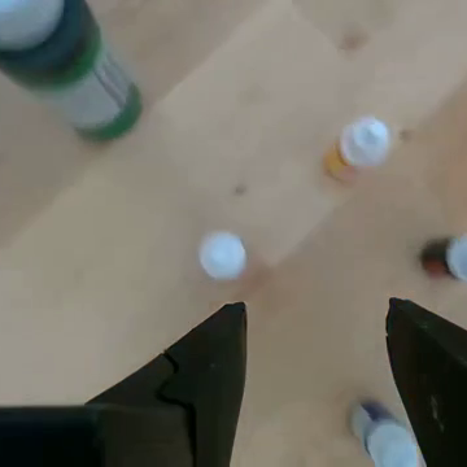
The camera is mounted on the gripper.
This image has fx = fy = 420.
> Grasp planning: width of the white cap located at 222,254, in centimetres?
About 2.1 cm, judging by the image.
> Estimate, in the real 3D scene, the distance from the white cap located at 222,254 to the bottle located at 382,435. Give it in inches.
Close to 3.9 in.
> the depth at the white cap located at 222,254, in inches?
Around 7.2 in.
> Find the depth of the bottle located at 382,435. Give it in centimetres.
17.0 cm.
